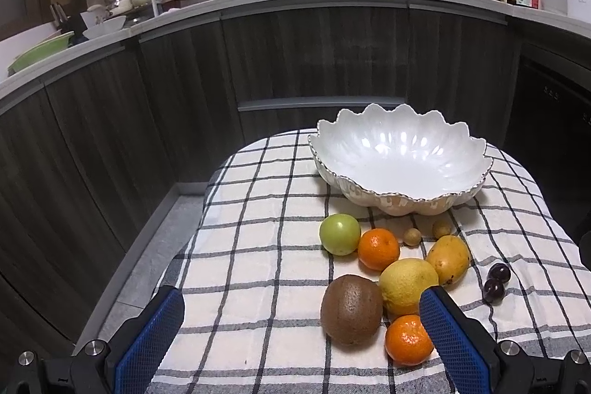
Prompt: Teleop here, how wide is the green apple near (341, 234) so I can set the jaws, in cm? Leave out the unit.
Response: 4.7

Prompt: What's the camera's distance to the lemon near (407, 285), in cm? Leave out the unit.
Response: 23.8

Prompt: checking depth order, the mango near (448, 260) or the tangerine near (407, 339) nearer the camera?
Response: tangerine

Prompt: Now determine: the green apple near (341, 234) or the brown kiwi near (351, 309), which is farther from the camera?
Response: green apple

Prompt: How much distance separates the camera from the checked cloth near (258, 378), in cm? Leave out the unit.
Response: 22.5

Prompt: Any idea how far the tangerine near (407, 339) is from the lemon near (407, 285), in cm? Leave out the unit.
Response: 5.0

